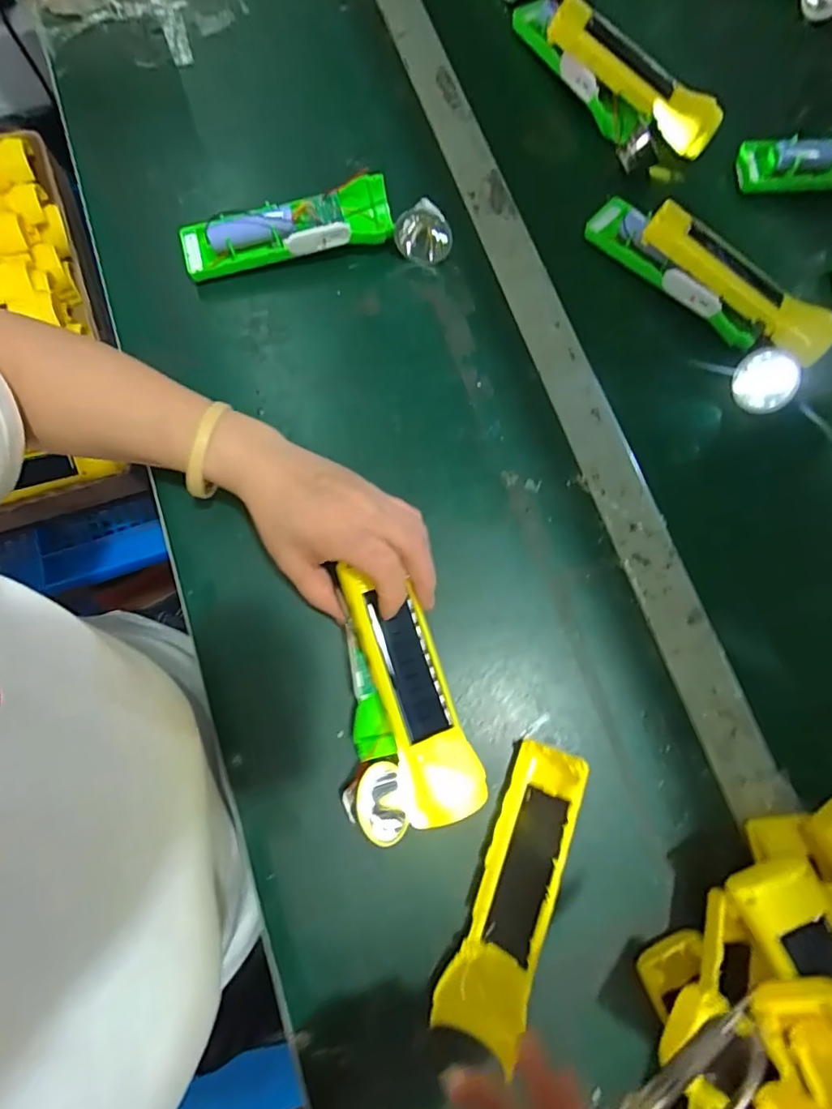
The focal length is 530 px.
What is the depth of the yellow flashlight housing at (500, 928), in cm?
31.2
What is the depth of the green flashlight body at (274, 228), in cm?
41.4
